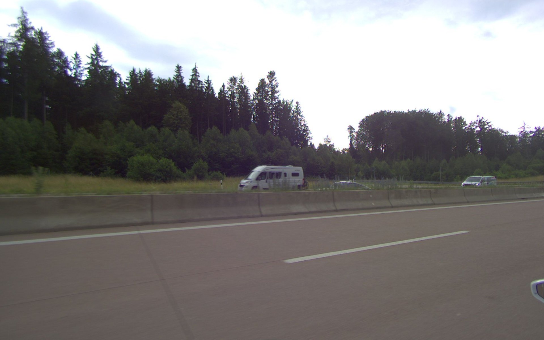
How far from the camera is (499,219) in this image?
9.61m

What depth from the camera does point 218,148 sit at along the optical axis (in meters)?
59.6

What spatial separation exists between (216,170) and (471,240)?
44.4 m

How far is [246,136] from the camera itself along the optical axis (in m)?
63.6

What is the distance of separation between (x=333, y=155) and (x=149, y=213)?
74.7m

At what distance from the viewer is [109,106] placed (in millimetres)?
68466

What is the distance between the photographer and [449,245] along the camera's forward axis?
5982 millimetres

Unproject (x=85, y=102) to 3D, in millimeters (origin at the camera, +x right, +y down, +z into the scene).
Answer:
(-47426, -16758, 70167)

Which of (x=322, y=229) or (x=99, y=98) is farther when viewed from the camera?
(x=99, y=98)

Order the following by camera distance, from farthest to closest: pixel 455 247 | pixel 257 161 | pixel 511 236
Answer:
pixel 257 161, pixel 511 236, pixel 455 247

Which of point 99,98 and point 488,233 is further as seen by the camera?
point 99,98

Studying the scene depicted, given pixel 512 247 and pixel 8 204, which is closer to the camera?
pixel 512 247

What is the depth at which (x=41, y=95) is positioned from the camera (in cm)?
6255

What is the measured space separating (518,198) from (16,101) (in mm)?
83074

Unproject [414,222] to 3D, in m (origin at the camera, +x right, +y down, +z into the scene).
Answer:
(4.36, 1.50, 8.67)

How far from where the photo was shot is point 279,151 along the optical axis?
62616mm

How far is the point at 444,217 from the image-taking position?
971cm

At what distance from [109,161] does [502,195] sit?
52.2 metres

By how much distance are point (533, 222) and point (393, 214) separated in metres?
4.18

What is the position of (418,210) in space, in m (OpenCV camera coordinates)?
(5.96, 1.52, 11.51)

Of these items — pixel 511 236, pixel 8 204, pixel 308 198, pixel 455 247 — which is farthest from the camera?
pixel 308 198

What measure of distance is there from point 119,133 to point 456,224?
61911 millimetres

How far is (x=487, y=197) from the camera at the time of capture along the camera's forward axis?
18.3 metres
